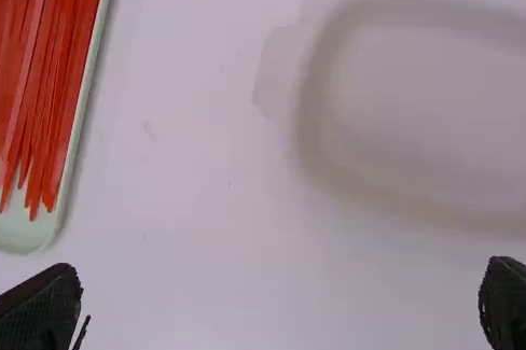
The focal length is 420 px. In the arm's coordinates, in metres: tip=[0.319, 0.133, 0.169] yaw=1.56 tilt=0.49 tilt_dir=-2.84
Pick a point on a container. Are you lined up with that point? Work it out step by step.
Container: pixel (451, 109)
Where the gripper would land: (331, 184)
Gap right in the picture: about 0.080 m
Gap up in the picture: about 0.050 m
Picture right, in the arm's axes = (cos(yaw), sin(yaw)) = (cos(1.56), sin(1.56)) = (0.011, 1.000)
Picture up, in the arm's axes = (-sin(yaw), cos(yaw)) = (-1.000, 0.011)
Move = gap right * picture right + gap up * picture up = 0.080 * (0.011, 1.000) + 0.050 * (-1.000, 0.011) = (-0.049, 0.081) m
Goal = tip + move = (0.319, 0.133) + (-0.049, 0.081) = (0.270, 0.214) m
Length of the move = sqrt((-0.049)^2 + 0.081^2) = 0.095 m
Lined up (within 0.02 m)? 0.095 >= 0.02, so no
